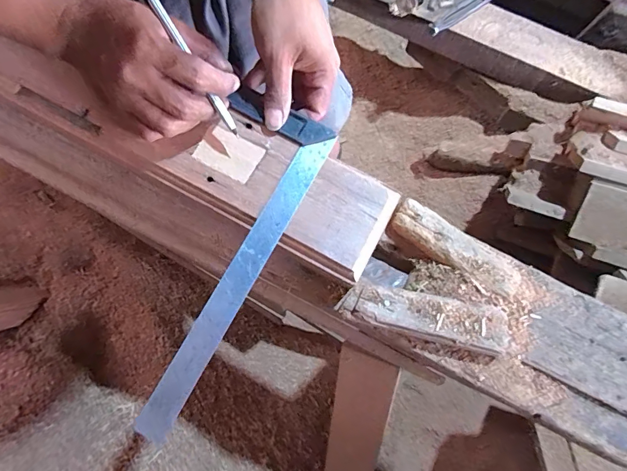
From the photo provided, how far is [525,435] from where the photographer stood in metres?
0.750

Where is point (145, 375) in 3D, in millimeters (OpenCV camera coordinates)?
(-335, 278, 794)

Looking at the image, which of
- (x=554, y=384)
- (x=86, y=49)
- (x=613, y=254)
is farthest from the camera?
(x=613, y=254)

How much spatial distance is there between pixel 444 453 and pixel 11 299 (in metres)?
0.960

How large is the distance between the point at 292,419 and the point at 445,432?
1.066 ft

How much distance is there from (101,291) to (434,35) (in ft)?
3.246

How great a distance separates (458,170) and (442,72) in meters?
0.298

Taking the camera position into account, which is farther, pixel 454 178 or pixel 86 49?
pixel 454 178

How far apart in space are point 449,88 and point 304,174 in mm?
979

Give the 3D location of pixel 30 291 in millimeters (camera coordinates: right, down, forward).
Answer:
(-620, 123, 873)

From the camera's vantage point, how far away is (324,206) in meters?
0.361

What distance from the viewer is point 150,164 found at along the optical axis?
0.365 m

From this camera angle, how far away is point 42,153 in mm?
423

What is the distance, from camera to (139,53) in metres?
0.309

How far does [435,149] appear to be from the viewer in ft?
3.664

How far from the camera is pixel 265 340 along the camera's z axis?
912mm

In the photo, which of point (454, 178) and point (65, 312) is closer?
point (65, 312)

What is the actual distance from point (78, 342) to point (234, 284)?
2.252ft

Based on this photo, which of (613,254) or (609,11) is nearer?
(613,254)

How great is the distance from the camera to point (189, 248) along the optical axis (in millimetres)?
468

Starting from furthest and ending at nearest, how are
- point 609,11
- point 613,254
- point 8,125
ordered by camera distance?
point 609,11 > point 613,254 > point 8,125

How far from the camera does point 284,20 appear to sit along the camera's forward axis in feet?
1.086

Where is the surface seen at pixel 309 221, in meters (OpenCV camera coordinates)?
(-0.004, -0.013, 0.357)
